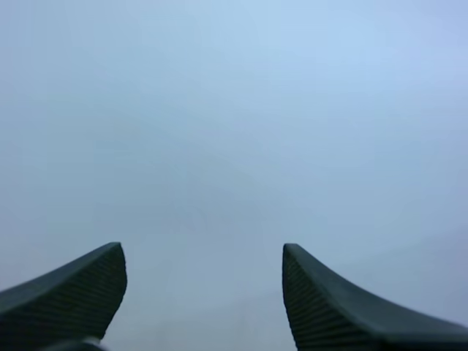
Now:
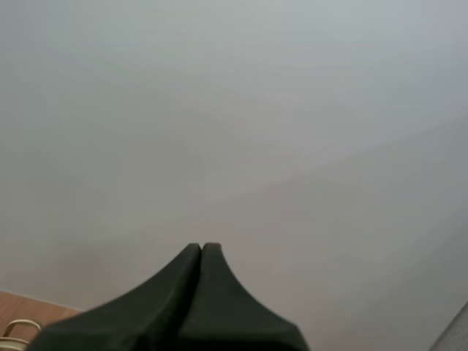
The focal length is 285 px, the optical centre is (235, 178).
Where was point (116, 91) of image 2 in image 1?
[80, 175]
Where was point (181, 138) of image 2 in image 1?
[161, 232]
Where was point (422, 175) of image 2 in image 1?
out of view
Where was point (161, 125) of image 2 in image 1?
[136, 216]
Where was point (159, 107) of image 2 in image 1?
[132, 195]
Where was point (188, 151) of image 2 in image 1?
[169, 248]
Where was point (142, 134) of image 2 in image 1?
[111, 227]
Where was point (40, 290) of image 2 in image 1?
out of view
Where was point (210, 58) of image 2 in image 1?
[195, 137]
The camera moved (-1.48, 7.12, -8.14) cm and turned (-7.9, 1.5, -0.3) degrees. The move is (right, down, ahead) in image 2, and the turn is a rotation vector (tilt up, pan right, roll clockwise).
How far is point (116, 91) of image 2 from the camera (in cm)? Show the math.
In image 1: (80, 175)
Lens distortion: small
Corrected for the turn = (80, 175) rotated by (7.9, -1.5, 0.3) degrees = (68, 134)
Shift in x = 68 − 116 = -48 px
Pixels from centre = 68 − 235 = -167 px
Depth = (focal length × move right − pixels from centre × move ahead) / shift = (285 × (-1.48) − (-167) × (-8.14)) / (-48) = (-421.8 − 1359.38) / (-48) = -1781.18 / (-48) = 37.1 cm
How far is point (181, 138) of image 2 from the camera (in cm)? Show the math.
In image 1: (161, 232)
Lens distortion: small
Corrected for the turn = (161, 232) rotated by (7.9, -1.5, 0.3) degrees = (154, 192)
Shift in y = 192 − 138 = 54 px
Pixels from centre = 192 − 178 = 14 px
Depth = (focal length × move down − pixels from centre × move ahead) / shift = (285 × 7.12 − 14 × (-8.14)) / 54 = (2029.2 − (-113.96)) / 54 = 2143.16 / 54 = 39.7 cm
